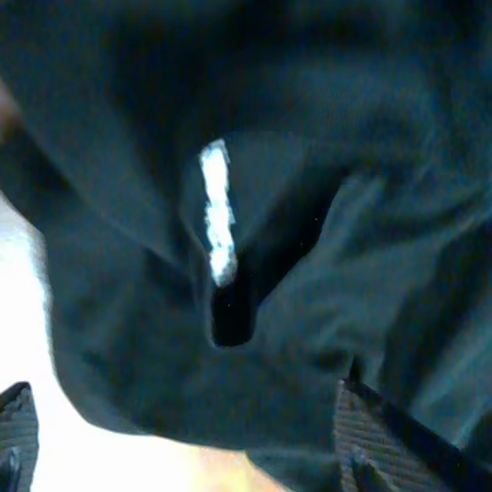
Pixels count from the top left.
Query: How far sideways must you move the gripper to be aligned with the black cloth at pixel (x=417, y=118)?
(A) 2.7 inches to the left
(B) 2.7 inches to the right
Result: (B)
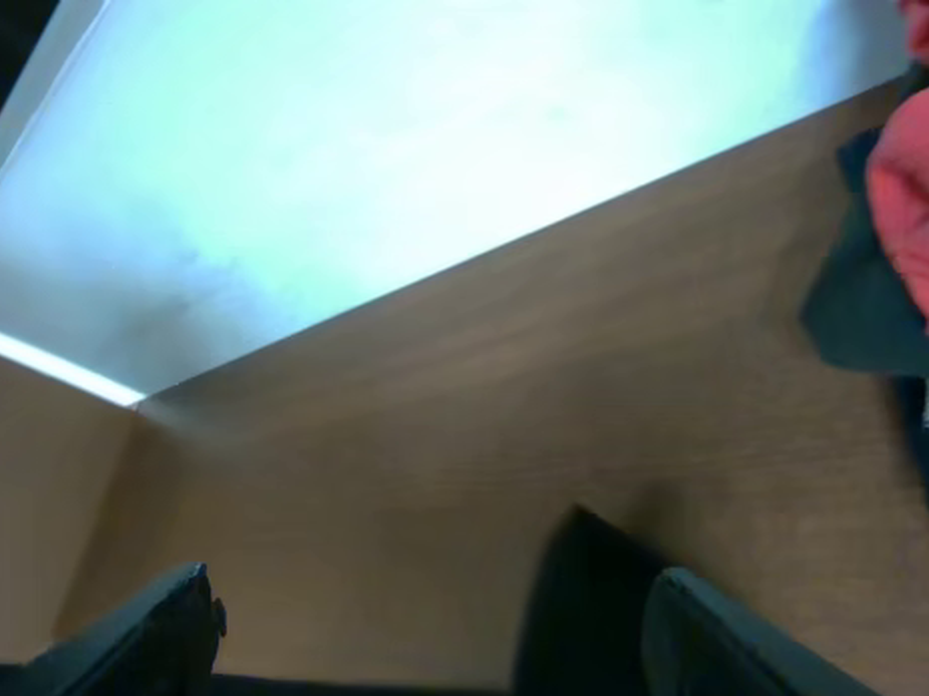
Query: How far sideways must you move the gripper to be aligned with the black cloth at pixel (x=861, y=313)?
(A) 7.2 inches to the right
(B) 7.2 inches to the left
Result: (A)
